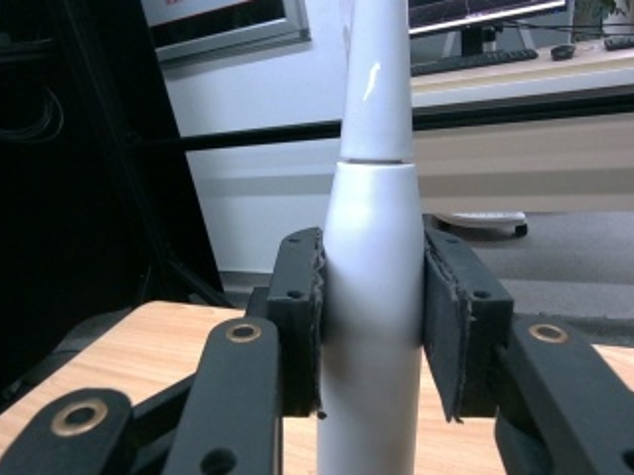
For the spot at pixel x=430, y=382 and the brush seen at x=369, y=297, which is farther from the camera?
Answer: the spot at pixel x=430, y=382
Camera distance of the spot at pixel x=171, y=131?
Answer: 1.39 meters
So how far away from us is the spot at pixel x=510, y=276 in this picture?
Answer: 1.45 meters
Measure how far the brush seen at x=369, y=297 and the spot at pixel x=246, y=38 are from each other.
Answer: 1.45 meters
For the log: distance between the spot at pixel x=100, y=240 and the spot at pixel x=143, y=119?
Answer: 0.43 meters
Could you estimate how far the spot at pixel x=518, y=285 is from the camera?
Answer: 1.39 meters
